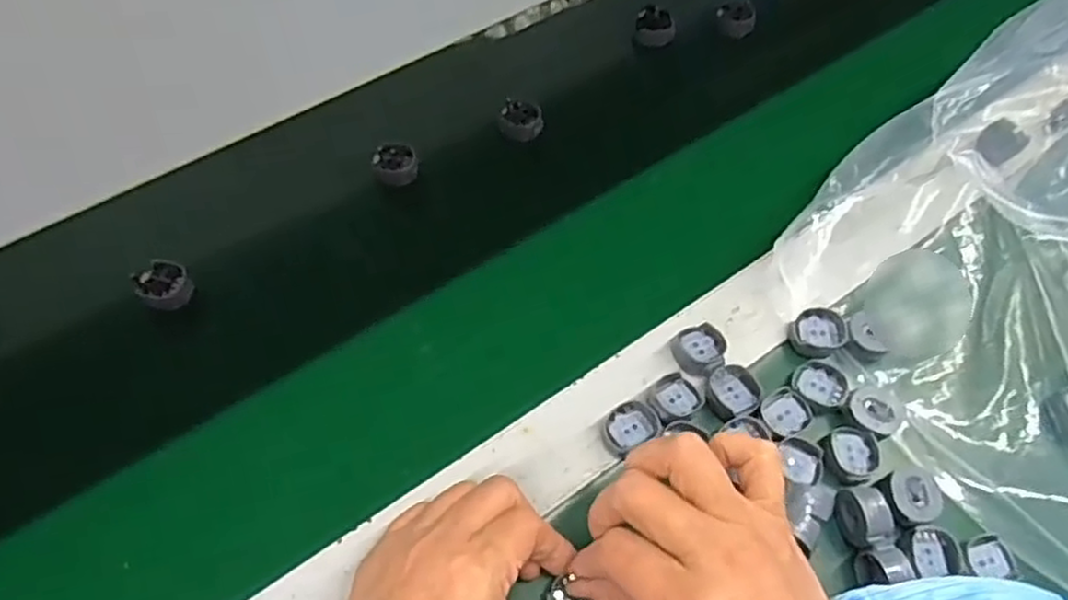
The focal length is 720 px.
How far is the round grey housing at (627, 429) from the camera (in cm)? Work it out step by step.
Edges: (604, 442), (654, 411)
Real span ≈ 3.1 cm
Span in pixels = √((654 - 604)² + (442 - 411)²) = 59 px
Depth = focal length · real span / span in pixels = 720 · 3.1 / 59 = 37.8 cm
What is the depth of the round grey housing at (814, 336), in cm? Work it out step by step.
Edges: (787, 332), (848, 332)
Real span ≈ 3.4 cm
Span in pixels = 848 - 787 = 61 px
Depth = focal length · real span / span in pixels = 720 · 3.4 / 61 = 40.1 cm
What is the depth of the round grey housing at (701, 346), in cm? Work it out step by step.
Edges: (678, 365), (722, 334)
Real span ≈ 3.0 cm
Span in pixels = √((722 - 678)² + (365 - 334)²) = 54 px
Depth = focal length · real span / span in pixels = 720 · 3.0 / 54 = 40.0 cm
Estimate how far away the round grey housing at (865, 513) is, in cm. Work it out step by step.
Edges: (864, 485), (864, 549)
Real span ≈ 3.1 cm
Span in pixels = 549 - 485 = 64 px
Depth = focal length · real span / span in pixels = 720 · 3.1 / 64 = 34.9 cm
